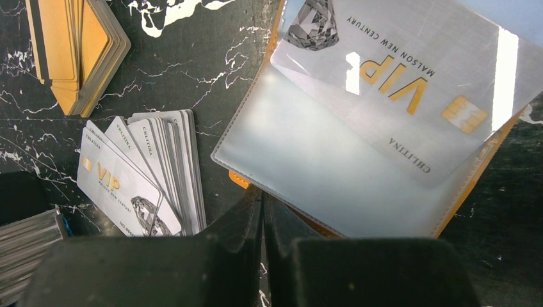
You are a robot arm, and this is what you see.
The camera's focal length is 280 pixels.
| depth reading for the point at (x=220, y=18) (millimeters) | 150 |
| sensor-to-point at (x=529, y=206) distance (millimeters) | 101 |
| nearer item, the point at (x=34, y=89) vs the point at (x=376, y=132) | point at (x=376, y=132) |
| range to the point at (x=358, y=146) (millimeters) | 115 |
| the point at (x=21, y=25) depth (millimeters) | 257 |
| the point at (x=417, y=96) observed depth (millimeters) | 102 |
